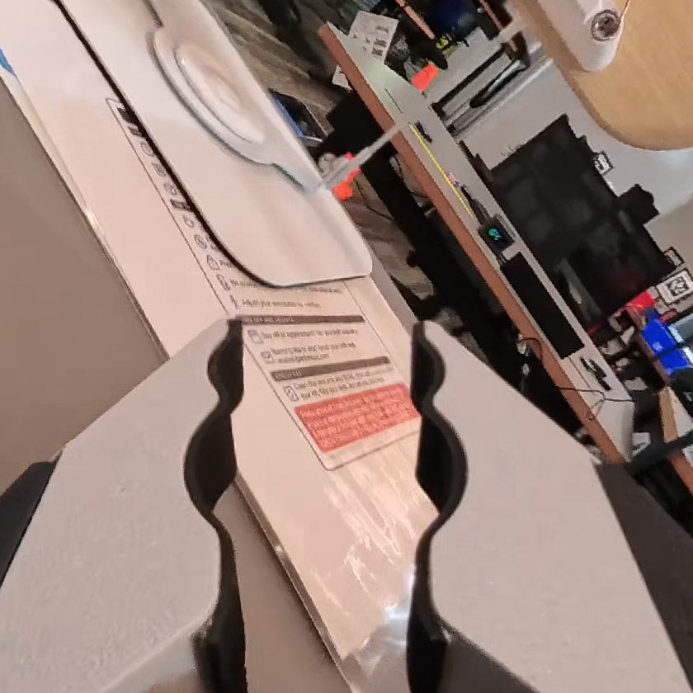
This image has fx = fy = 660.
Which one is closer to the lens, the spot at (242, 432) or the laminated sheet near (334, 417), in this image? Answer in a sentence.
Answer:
Pretty sure it's the spot at (242, 432).
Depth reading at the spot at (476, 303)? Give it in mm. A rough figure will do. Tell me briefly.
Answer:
Depth: 1639 mm.
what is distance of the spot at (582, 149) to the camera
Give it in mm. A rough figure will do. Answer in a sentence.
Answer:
I'd say 2636 mm.
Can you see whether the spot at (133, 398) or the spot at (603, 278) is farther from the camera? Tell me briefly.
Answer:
The spot at (603, 278).
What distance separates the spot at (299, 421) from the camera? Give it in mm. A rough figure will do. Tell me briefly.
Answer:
Around 248 mm.
